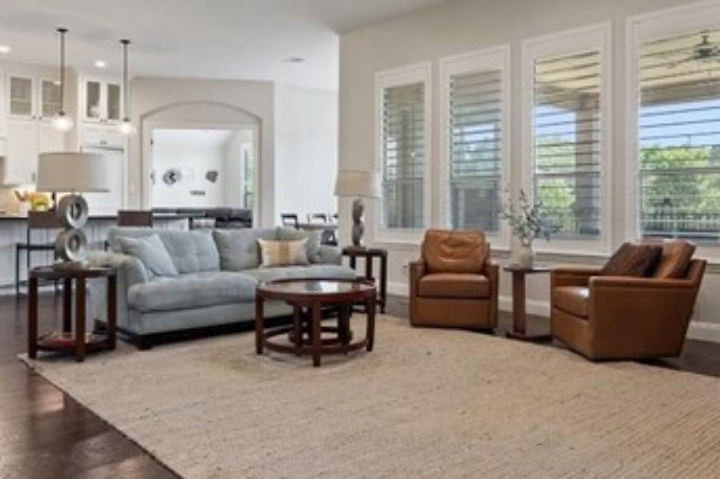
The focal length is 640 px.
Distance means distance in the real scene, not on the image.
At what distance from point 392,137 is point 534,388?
4.23 m

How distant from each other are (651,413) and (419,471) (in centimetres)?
140

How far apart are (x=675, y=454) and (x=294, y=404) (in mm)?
1761

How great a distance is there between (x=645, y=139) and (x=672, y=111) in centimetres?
29

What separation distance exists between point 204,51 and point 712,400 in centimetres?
744

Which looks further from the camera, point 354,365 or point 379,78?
point 379,78

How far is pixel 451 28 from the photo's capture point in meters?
6.57

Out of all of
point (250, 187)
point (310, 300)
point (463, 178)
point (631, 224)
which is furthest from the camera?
point (250, 187)

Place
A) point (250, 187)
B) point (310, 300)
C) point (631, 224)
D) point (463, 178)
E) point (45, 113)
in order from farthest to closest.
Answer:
1. point (250, 187)
2. point (45, 113)
3. point (463, 178)
4. point (631, 224)
5. point (310, 300)

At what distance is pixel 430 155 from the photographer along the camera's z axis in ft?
22.3

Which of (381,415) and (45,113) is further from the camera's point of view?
(45,113)

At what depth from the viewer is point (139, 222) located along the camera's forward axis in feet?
26.0

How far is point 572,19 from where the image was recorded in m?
5.55

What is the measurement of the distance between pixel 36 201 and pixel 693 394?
8207mm

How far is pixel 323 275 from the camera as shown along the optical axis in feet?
18.2

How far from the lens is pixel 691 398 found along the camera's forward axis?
344 centimetres

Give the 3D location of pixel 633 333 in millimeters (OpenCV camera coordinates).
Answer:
(1789, 607, 4184)

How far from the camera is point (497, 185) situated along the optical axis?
6240mm

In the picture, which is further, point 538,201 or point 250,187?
point 250,187

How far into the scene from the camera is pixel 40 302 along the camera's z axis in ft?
22.2

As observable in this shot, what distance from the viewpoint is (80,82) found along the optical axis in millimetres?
9603

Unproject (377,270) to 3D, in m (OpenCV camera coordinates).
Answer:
(0.22, 0.35, 7.55)

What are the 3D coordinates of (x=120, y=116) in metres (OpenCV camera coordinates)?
(-3.79, -1.97, 10.08)
